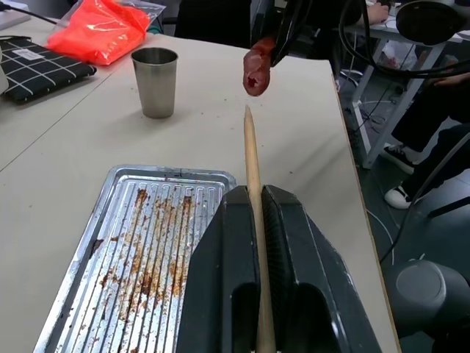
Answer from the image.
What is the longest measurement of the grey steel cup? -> 9.7 centimeters.
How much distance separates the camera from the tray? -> 21.4 centimeters.
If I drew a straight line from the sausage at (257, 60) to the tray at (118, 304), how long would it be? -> 19.8 centimeters.
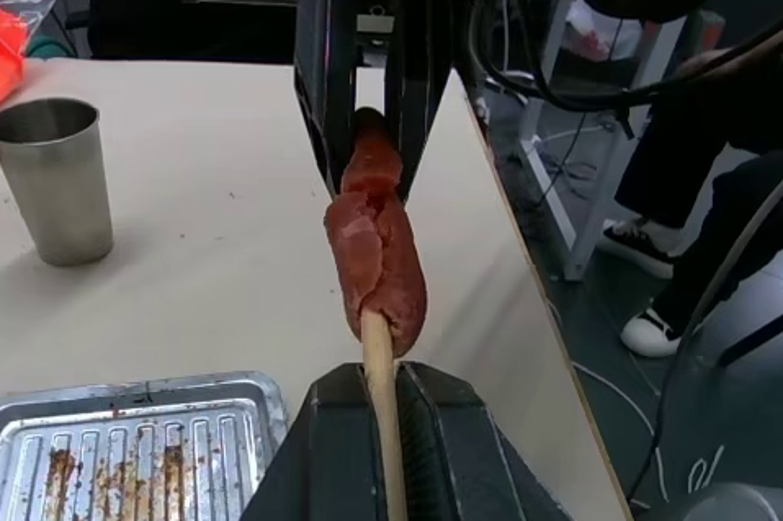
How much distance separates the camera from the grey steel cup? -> 36.3 centimeters.
